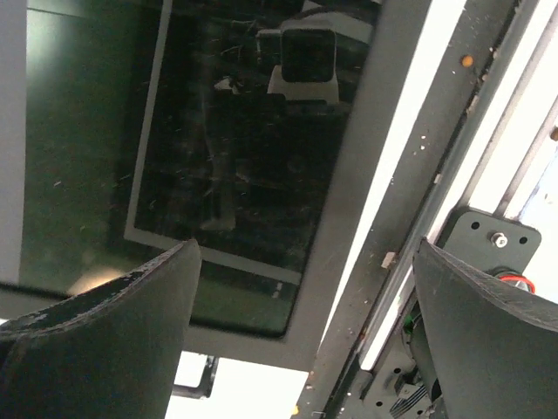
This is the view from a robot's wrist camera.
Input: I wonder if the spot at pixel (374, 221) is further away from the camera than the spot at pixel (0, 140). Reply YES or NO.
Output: YES
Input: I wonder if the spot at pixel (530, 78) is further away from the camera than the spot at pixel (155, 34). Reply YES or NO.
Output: YES
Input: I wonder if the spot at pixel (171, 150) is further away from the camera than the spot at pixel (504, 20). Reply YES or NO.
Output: NO
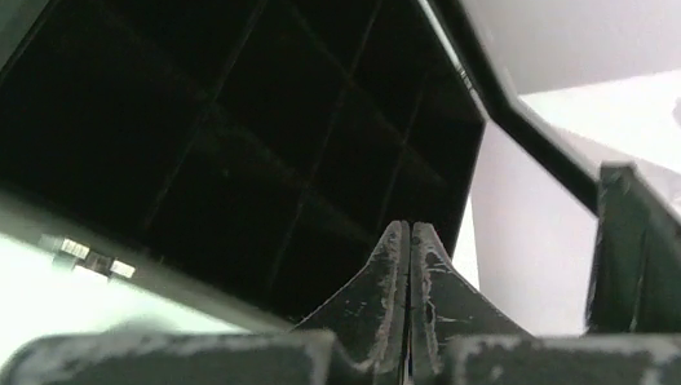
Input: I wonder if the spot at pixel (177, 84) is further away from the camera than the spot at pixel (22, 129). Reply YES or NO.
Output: YES
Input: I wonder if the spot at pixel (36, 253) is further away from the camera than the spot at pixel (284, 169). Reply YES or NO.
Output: NO
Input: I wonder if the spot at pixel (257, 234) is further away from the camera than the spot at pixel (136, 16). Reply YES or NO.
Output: YES
